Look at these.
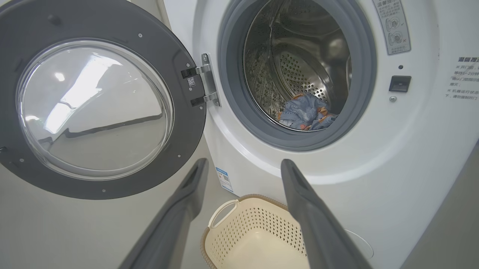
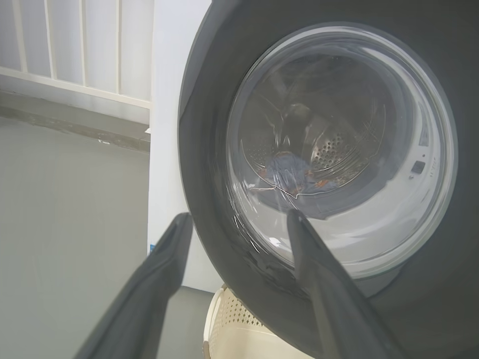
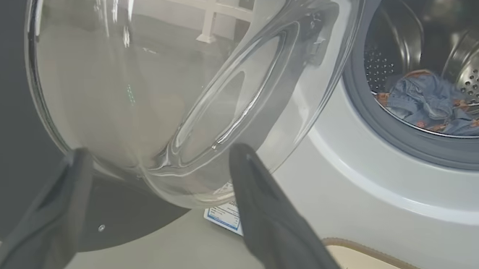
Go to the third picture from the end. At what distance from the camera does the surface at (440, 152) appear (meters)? It's roughly 0.233 metres from the lens.
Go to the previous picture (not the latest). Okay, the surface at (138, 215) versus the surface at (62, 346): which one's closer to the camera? The closer one is the surface at (62, 346).
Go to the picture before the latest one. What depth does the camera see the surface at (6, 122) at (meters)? The surface at (6, 122) sits about 1.381 metres away.
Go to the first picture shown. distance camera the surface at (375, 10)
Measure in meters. Somewhere near 0.221 metres.
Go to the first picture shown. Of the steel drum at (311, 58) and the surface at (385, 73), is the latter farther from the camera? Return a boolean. False
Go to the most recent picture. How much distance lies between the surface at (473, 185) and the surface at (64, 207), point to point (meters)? It comes to 0.607 metres.
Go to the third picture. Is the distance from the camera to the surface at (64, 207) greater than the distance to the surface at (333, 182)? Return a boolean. False
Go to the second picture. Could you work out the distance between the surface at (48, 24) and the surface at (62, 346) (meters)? They're about 1.431 metres apart.
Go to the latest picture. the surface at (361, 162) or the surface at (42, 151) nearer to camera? the surface at (42, 151)
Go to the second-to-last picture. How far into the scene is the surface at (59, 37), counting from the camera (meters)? Estimated at 1.218 metres.
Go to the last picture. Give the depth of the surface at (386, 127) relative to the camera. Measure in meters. Estimated at 0.563 metres.
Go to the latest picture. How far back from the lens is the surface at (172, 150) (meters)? The surface at (172, 150) sits about 0.260 metres away.
